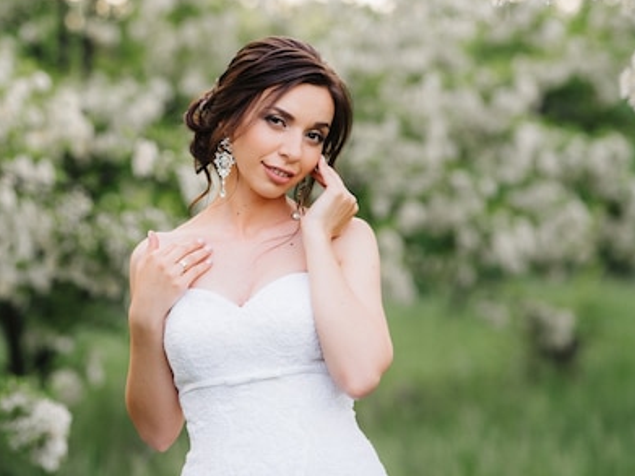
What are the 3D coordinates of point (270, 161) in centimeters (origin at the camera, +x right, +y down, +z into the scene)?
(-12, -19, 248)

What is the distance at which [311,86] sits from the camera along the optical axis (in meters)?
2.49

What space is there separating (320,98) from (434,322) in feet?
43.7

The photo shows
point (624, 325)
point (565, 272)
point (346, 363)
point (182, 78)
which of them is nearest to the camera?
point (346, 363)

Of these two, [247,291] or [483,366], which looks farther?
[483,366]

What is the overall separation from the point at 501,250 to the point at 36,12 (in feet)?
13.9

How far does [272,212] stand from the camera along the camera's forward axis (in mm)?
2618

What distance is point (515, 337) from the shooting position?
11212mm

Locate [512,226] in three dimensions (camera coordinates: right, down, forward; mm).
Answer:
(1654, -99, 8624)

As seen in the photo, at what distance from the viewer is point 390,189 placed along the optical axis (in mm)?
8292

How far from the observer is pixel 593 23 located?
10243mm

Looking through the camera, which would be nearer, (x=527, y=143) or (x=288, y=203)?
(x=288, y=203)

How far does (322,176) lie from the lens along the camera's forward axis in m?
2.59

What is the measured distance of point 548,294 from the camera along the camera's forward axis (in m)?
12.3

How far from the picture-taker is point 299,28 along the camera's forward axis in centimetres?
846

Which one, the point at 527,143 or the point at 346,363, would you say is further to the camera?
the point at 527,143

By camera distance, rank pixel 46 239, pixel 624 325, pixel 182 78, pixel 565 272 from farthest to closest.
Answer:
1. pixel 624 325
2. pixel 565 272
3. pixel 182 78
4. pixel 46 239

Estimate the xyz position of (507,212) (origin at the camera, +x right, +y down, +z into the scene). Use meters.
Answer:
(1.61, -0.22, 8.59)

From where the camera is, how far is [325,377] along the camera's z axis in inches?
95.9

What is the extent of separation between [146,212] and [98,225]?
29cm

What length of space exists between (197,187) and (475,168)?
377 centimetres

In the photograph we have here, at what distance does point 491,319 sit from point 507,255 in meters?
1.74

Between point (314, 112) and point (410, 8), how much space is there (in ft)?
19.4
